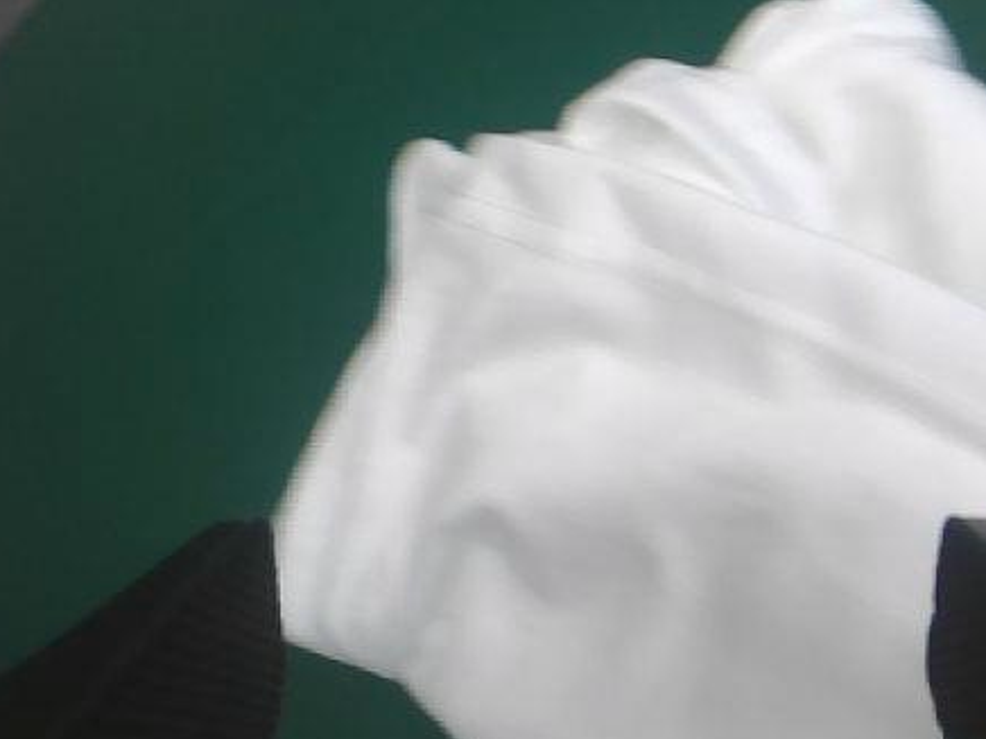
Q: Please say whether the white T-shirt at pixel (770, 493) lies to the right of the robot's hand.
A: yes
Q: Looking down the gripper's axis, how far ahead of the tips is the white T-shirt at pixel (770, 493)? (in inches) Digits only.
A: 4.7
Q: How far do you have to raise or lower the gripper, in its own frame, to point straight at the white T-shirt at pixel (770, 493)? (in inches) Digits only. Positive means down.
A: 2.2
